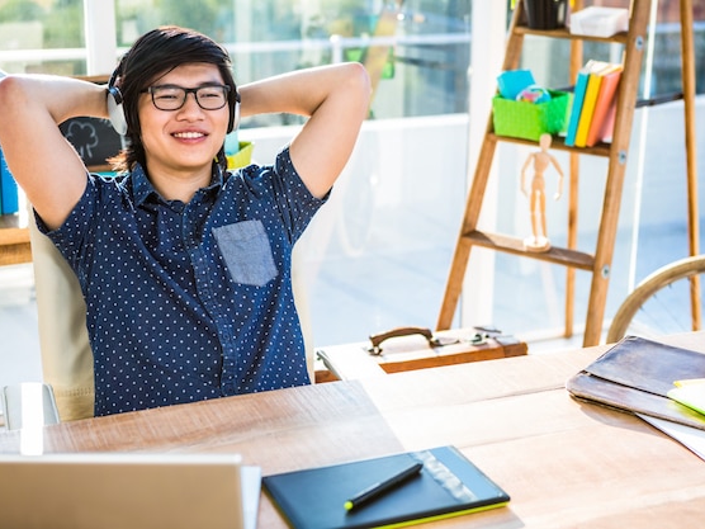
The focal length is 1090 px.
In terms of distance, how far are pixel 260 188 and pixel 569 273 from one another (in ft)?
5.78

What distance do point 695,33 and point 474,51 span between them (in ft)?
2.72

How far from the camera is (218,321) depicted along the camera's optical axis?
1.81 meters

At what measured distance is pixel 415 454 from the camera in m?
1.34

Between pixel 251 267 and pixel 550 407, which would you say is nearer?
pixel 550 407

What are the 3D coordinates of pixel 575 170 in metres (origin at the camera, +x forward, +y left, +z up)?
(3.34, -0.68, 0.29)

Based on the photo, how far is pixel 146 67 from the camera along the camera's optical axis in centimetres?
184

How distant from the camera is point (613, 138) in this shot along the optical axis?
2745 mm

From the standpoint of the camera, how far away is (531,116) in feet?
9.40

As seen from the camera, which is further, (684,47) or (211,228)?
(684,47)

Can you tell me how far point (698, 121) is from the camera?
3.72 meters

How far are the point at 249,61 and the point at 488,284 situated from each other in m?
1.07

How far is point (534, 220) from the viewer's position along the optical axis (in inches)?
117

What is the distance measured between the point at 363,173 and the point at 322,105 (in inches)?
50.9

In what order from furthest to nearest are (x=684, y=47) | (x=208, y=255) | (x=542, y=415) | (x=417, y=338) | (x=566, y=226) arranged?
(x=566, y=226) → (x=684, y=47) → (x=417, y=338) → (x=208, y=255) → (x=542, y=415)

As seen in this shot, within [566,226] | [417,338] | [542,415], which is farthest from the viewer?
[566,226]

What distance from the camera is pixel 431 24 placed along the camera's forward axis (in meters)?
3.23

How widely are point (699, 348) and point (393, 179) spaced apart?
172cm

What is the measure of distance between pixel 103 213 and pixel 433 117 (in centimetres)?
167

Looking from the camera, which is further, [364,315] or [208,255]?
[364,315]

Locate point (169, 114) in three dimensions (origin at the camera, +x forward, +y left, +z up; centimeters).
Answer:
(185, 31, 25)

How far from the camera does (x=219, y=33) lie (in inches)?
118

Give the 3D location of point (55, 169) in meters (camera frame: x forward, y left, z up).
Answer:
(1.77, 0.48, 0.15)
